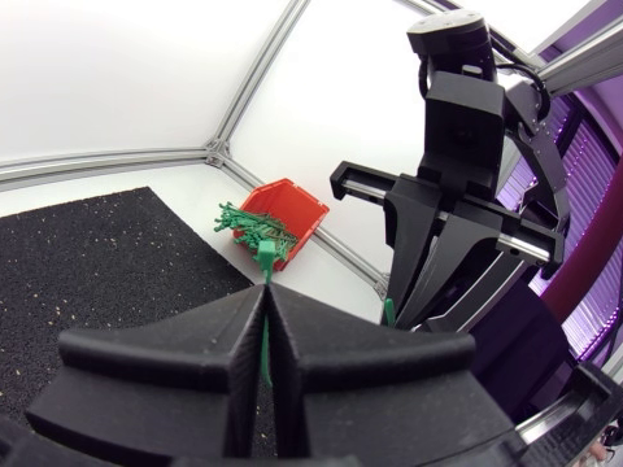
Q: i need the depth for the spot at (x=209, y=384)
[mm]
A: 36 mm
Q: I need to know: is the spot at (x=243, y=56) nearer the camera than the spot at (x=431, y=160) is? Write 1 for yes and 0 for no.
A: 0
Q: is the spot at (x=53, y=201) nearer to camera compared to the spot at (x=136, y=170)
Write 1 for yes and 0 for no.
A: 1
Q: depth of the spot at (x=383, y=110)
[mm]
A: 734 mm
Q: At what distance from the camera does the spot at (x=469, y=273) appear, in mm?
A: 162 mm
